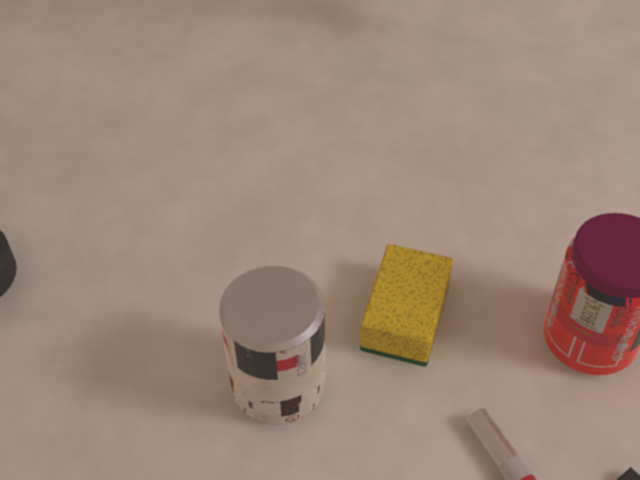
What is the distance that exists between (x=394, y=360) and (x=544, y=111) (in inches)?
13.09

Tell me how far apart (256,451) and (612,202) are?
40.0cm

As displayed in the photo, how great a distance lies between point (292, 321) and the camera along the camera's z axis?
0.65m

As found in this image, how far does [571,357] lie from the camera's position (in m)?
0.73

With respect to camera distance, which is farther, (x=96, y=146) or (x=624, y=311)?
(x=96, y=146)

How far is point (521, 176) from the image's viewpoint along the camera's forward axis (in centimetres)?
88.0

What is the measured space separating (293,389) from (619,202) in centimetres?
37.2

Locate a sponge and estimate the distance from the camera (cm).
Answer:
(405, 305), 73.9 cm

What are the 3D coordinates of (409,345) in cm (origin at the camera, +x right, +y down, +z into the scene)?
(7.0, 8.2, 73.1)

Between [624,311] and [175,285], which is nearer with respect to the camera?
[624,311]

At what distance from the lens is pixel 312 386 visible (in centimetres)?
69.3

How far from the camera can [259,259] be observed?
820mm

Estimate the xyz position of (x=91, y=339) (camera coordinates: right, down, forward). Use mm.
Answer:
(-187, 81, 768)

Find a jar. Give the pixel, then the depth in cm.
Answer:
(598, 297), 66.8 cm

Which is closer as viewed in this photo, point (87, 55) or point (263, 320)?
point (263, 320)

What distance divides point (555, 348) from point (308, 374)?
205 millimetres

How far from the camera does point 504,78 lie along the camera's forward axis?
0.97m

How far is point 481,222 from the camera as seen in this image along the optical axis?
0.84 m

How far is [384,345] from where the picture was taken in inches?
29.19
